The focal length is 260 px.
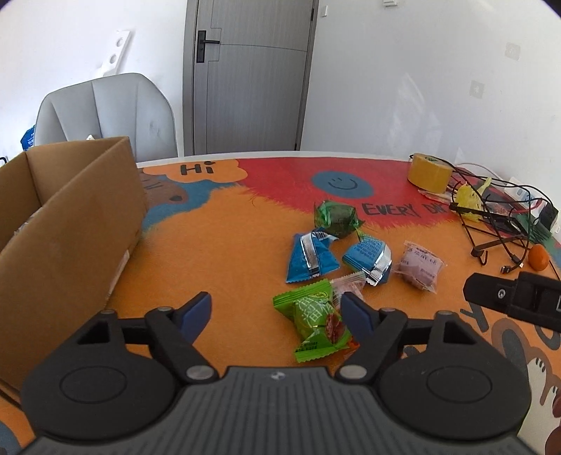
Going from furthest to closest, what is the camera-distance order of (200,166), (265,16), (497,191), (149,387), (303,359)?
(265,16) → (497,191) → (200,166) → (303,359) → (149,387)

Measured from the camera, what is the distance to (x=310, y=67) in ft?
5.114

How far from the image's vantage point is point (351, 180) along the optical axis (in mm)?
388

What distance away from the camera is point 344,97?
4.118 feet

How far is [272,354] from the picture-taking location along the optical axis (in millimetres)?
158

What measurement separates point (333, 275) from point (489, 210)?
35.0cm

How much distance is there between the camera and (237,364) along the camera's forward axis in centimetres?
15.0

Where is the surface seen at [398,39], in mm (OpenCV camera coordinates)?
(506, -816, 769)

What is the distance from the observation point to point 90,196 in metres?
0.133

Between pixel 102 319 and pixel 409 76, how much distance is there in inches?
44.44

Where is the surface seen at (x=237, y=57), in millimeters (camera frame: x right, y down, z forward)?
(-257, -1157, 1411)

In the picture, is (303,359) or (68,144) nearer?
(303,359)

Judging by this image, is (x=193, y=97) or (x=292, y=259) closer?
(x=292, y=259)

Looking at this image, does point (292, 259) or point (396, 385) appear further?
point (292, 259)

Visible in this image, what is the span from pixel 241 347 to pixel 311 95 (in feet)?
5.975

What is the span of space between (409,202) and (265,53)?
1.611m

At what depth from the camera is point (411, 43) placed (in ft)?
2.344

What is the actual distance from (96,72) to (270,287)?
1.808 m

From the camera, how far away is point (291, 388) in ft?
0.178

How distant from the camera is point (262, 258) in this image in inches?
9.12

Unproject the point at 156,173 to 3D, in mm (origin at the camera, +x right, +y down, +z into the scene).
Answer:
(-179, -91, 353)

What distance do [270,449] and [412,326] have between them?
72 mm

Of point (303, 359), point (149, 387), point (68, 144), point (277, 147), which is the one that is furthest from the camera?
point (277, 147)
